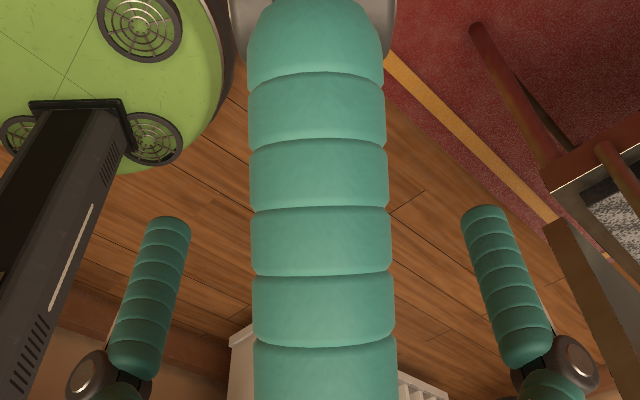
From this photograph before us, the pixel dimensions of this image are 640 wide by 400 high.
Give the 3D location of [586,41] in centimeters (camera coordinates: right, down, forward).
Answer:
(60.3, -35.8, 109.0)

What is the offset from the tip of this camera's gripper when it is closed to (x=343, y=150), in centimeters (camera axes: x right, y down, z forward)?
(0.1, 0.8, -9.0)

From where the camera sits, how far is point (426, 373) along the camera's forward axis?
7.669 ft

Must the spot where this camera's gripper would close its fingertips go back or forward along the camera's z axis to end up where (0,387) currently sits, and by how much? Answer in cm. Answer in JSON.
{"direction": "forward", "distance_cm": 42.2}

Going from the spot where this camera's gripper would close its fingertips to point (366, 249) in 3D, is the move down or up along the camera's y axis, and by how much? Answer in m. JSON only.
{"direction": "down", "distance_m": 0.017}

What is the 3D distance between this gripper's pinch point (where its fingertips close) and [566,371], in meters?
0.079

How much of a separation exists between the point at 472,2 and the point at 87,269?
4.783ft

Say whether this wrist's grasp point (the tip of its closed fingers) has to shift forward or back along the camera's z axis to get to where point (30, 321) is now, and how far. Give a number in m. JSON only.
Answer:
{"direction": "forward", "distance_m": 0.484}

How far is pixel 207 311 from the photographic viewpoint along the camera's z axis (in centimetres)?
188.3

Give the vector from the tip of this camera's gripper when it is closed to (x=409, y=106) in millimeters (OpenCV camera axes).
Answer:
(222, -220, 1067)

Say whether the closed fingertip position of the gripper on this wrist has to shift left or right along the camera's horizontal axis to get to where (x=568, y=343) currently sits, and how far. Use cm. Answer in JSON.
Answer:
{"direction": "right", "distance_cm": 6.0}

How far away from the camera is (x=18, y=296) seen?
61.9 centimetres

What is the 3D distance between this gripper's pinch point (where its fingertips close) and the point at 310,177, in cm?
9.1

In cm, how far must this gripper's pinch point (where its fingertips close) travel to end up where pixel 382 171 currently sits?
8.8

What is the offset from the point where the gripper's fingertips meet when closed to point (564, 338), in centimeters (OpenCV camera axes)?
(5.9, 4.6, -1.5)

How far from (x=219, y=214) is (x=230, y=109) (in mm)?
396

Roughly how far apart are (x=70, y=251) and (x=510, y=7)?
0.970 m

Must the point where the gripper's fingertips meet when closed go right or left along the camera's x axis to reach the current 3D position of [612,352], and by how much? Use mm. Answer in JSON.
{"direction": "right", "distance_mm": 338}

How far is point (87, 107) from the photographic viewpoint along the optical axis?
0.901m

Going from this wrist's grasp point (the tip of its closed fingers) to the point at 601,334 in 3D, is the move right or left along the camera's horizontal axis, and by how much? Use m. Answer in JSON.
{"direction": "right", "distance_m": 0.336}
